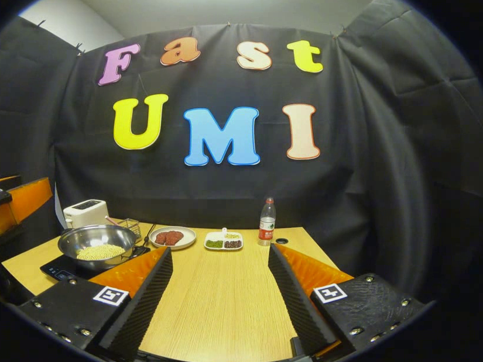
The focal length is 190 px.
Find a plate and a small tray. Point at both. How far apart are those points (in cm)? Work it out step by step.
Plate: at (172, 237), depth ≈ 75.8 cm
Small tray: at (223, 240), depth ≈ 75.9 cm
Gap across the image ≈ 22.2 cm
Depth gap = 75.9 - 75.8 = 0.1 cm
Total distance = sqrt(gap across the image^2 + depth gap^2) = sqrt(22.2^2 + 0.1^2) = 22.2 cm
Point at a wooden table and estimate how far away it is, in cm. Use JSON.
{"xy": [222, 301], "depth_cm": 38.9}
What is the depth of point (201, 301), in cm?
38.8
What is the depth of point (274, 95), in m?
0.882
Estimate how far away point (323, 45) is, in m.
0.830
